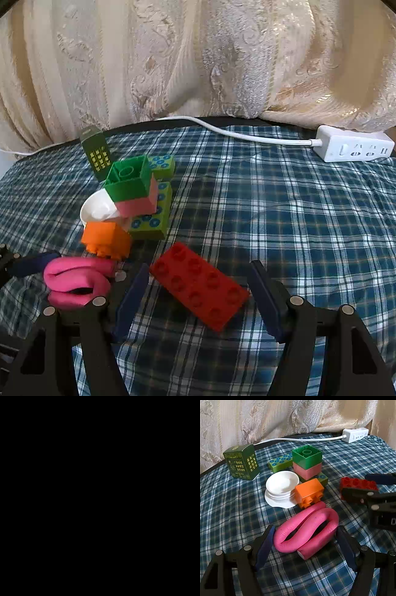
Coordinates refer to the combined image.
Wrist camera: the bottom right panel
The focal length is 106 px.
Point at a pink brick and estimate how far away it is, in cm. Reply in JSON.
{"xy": [308, 471], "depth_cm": 14.3}
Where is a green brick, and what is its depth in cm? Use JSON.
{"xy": [306, 457], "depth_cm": 12.6}
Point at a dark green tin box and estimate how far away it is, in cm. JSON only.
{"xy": [242, 461], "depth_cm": 15.3}
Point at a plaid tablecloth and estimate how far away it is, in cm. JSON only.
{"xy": [218, 511], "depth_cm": 14.3}
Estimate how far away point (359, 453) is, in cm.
25.2
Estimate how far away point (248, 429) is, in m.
0.234
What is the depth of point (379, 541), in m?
0.109
